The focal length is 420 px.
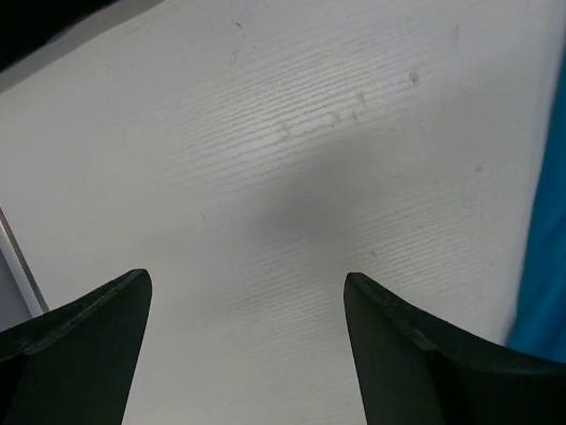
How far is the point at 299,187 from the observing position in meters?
0.25

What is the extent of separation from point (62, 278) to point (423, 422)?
272mm

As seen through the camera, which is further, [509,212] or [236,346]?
[236,346]

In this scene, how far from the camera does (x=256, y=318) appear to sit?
27.0 cm

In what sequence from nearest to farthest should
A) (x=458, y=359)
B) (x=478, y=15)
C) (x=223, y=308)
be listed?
(x=458, y=359) → (x=478, y=15) → (x=223, y=308)

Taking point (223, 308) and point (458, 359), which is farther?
point (223, 308)

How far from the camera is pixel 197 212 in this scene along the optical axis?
0.26 m

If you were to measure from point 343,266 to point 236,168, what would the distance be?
0.09 m

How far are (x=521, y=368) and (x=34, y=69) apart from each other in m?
0.30

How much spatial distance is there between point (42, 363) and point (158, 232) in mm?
196

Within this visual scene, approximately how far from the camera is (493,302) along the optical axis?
252 mm

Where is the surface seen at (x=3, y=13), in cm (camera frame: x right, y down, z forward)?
(-15.6, -11.1, 22.9)

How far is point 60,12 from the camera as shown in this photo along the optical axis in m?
0.24

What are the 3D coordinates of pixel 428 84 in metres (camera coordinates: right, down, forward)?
(0.080, -0.070, 0.236)

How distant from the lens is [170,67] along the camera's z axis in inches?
9.84

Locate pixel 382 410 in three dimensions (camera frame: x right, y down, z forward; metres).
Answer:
(0.025, 0.050, 0.104)

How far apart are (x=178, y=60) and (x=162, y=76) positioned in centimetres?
1.4

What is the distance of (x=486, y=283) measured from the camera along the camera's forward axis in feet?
0.82

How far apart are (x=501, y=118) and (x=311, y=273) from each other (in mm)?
137

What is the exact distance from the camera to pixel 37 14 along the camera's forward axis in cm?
23.4

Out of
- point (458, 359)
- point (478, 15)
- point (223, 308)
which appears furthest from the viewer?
point (223, 308)

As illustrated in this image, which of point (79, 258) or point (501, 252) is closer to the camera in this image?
point (501, 252)

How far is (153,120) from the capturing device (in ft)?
0.84
